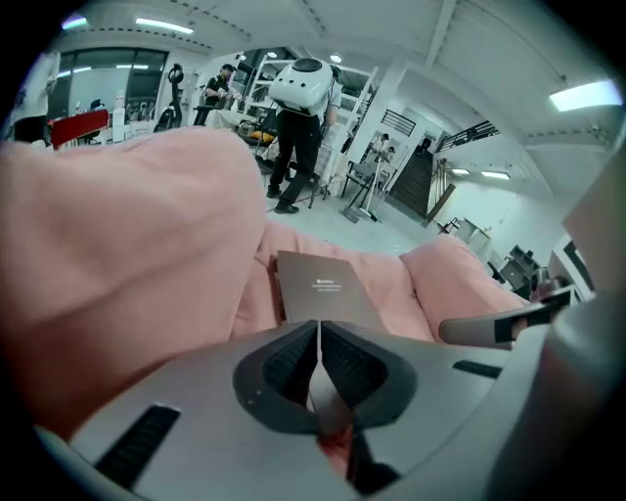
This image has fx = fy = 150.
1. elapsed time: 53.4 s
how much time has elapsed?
53.4 s have elapsed.
2. How much distance separates the camera from the point at column 366, row 116? Tell me briefly.
Close to 1.76 m.
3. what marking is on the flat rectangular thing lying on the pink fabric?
small pale printed text
4. Is the point at column 393, row 244 less than 1 m out from the lens? (yes/no)
No.
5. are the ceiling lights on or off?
the ceiling lights are on.
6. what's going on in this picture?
a gripper points at a dark flat rectangular item lying on soft pink fabric, with people and equipment in a bright workshop-like room behind it.
7. Report the point-to-point distance between the book near column 318, row 289 and the point at column 356, row 155. Tell me briefly.
2.55 m or so.
